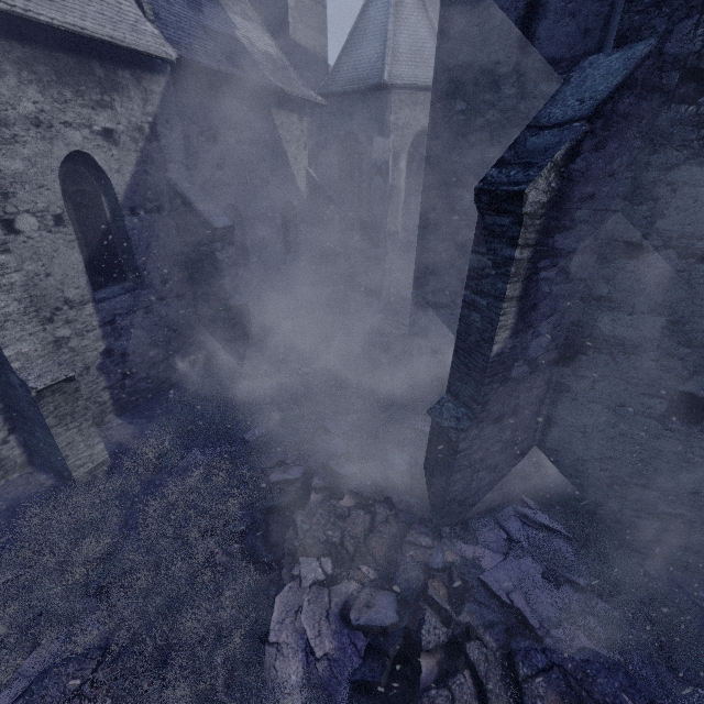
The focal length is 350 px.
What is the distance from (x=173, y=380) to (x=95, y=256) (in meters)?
3.41

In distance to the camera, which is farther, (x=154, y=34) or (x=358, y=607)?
(x=154, y=34)

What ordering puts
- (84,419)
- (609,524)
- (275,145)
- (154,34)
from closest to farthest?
(609,524) → (84,419) → (154,34) → (275,145)

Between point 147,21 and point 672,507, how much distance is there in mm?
12555

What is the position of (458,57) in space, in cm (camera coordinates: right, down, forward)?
(176, -487, 583)

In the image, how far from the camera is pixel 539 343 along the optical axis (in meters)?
4.34

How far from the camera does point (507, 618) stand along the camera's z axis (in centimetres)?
420

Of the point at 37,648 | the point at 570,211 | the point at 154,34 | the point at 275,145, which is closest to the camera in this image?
the point at 570,211

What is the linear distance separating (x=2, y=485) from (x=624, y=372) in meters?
10.2

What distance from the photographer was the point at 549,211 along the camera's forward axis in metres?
3.44

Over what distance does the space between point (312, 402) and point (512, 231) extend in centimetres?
570

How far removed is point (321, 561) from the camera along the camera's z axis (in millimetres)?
4594

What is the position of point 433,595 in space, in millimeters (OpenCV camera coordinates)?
(950, 2826, 4082)

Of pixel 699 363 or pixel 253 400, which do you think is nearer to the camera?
pixel 699 363

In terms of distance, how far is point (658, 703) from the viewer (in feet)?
11.8

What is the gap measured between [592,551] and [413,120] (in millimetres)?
12948

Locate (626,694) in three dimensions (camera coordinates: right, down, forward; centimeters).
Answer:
(279, 349, 358)

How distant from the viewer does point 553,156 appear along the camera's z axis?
3.18m

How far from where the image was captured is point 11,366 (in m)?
5.25

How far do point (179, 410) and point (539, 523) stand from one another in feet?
25.0

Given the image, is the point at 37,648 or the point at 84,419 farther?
the point at 84,419

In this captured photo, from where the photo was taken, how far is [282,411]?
7.62 meters

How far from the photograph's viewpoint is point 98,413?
7688 mm
